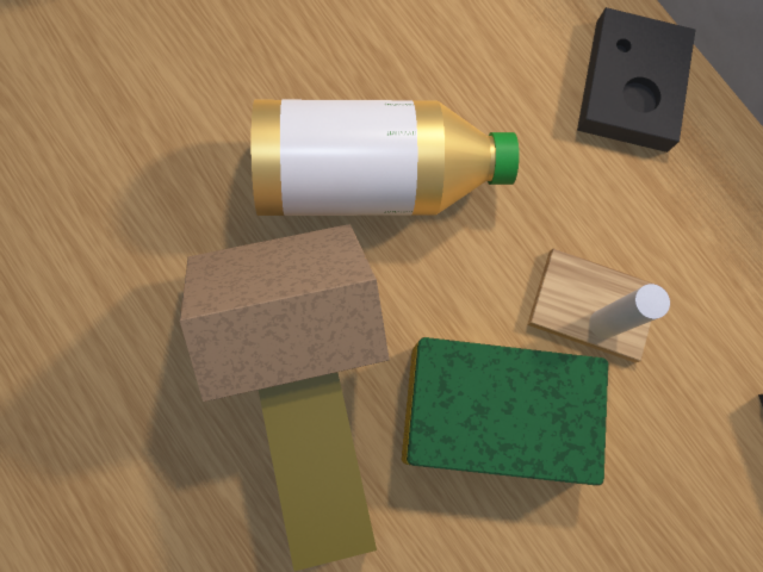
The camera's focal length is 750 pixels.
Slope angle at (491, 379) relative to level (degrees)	0 degrees
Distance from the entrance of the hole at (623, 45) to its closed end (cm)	0.8 cm
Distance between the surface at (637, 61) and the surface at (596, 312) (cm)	16.5 cm
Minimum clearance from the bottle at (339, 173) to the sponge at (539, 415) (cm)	7.1 cm
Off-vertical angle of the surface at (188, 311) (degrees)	37 degrees
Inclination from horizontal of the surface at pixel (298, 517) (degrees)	0 degrees
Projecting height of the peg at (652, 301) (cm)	6.8 cm
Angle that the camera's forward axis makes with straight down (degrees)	13 degrees
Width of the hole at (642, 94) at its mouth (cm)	2.4 cm
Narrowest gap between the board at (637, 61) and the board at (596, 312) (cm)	8.3 cm
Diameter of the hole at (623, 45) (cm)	1.0 cm
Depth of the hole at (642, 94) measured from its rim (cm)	0.8 cm
